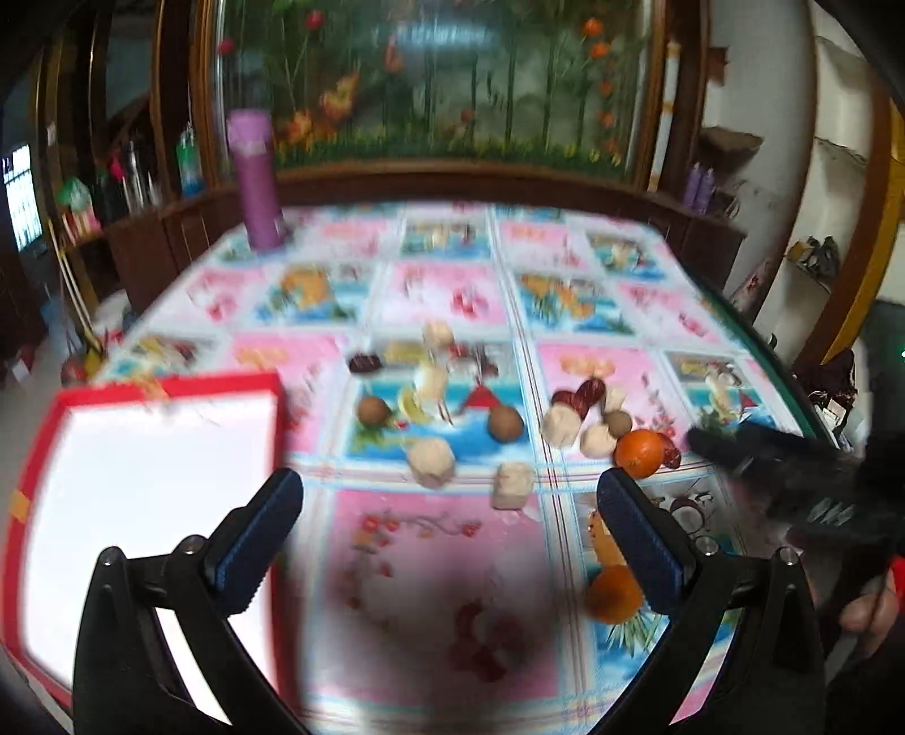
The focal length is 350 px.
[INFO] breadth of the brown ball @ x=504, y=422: 0.9in.
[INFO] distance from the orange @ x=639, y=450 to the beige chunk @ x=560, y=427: 2.2in.
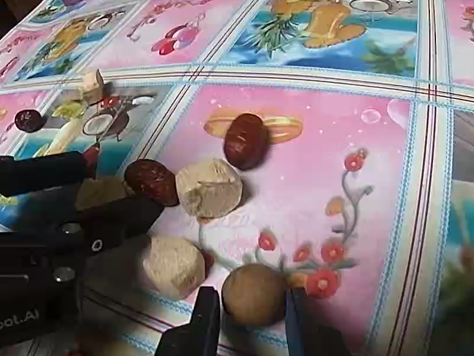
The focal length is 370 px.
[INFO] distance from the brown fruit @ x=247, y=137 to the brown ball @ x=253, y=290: 2.9in.
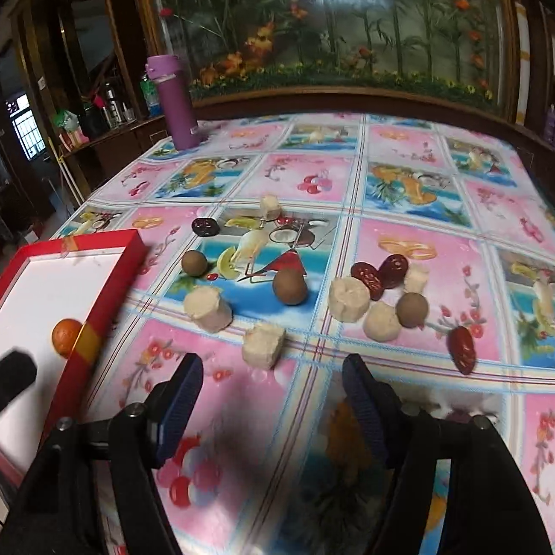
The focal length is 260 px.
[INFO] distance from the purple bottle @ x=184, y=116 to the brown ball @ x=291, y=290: 18.2in.
